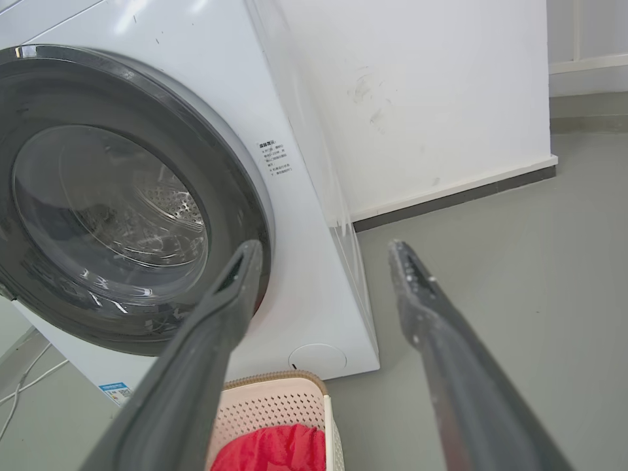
(1) What is the true 3D distance from the surface at [523, 103] to the surface at [205, 163]?
Solution: ~39.1 inches
(2) What is the true 3D distance from the surface at [277, 122] to the surface at [389, 78]?
Solution: ~26.3 inches
(3) What is the true 3D distance from the surface at [530, 273] to the surface at [6, 383]?
Solution: ~70.6 inches
(4) The surface at [622, 272] — depth?
Solution: ~26.3 inches
(5) In this picture, how far from the camera is the surface at [389, 78]?
Solution: ~37.0 inches
